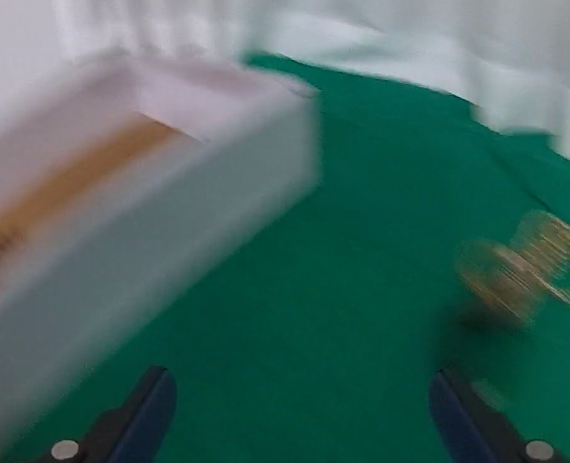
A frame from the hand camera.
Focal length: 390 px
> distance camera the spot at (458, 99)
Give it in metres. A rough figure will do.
0.51
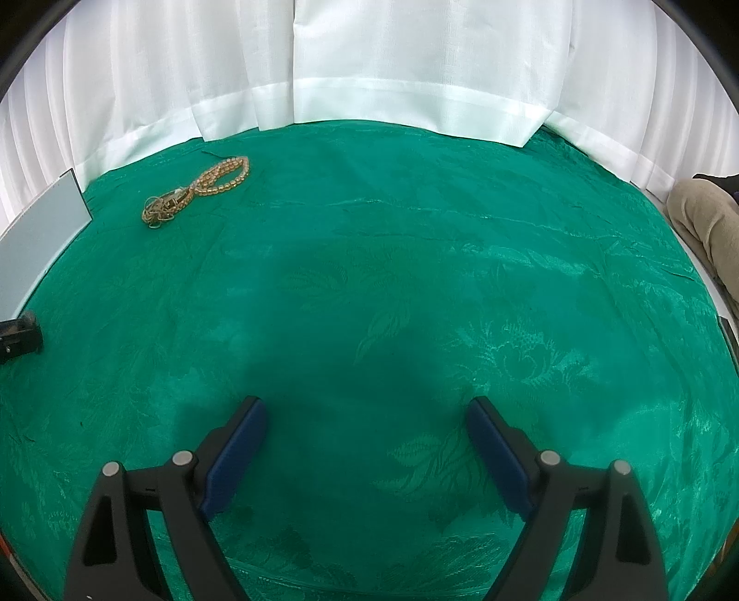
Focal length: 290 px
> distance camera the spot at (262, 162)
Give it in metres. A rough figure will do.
0.29
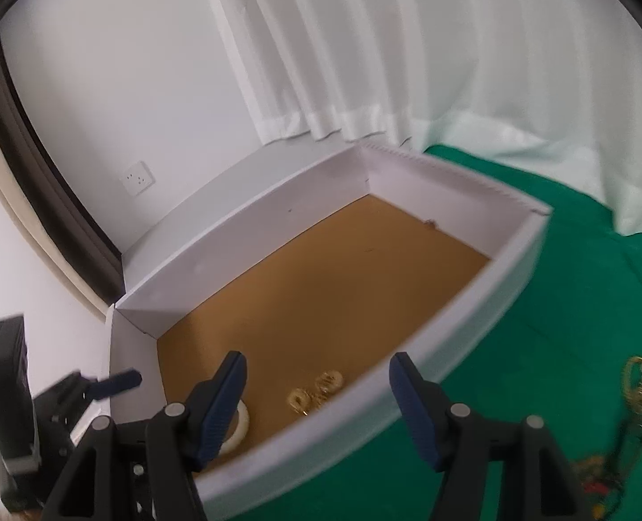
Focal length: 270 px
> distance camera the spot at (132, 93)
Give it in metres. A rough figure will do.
0.54
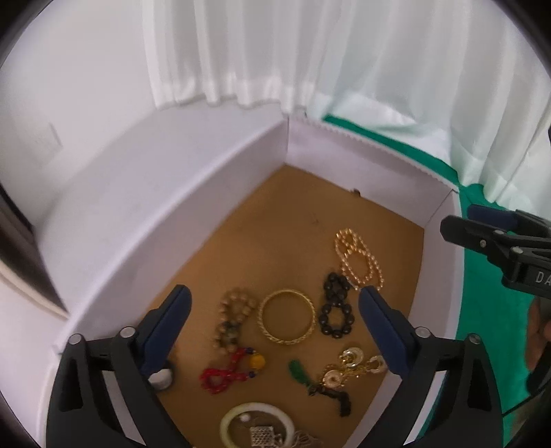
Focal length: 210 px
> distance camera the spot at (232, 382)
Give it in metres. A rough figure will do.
0.18
